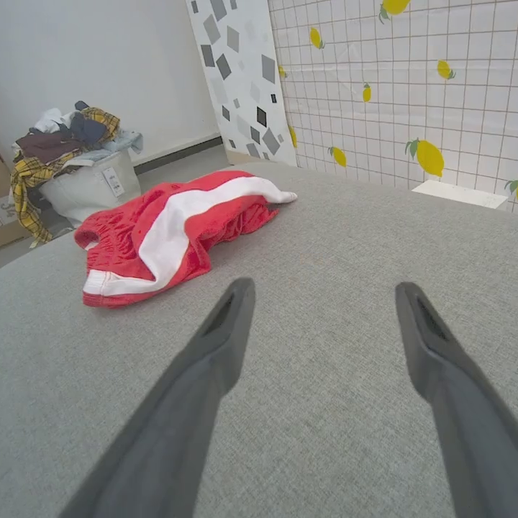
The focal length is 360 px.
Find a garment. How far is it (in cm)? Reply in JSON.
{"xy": [147, 239], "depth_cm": 29.1}
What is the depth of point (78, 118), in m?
1.19
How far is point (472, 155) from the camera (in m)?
0.79
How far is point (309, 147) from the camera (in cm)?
117.2
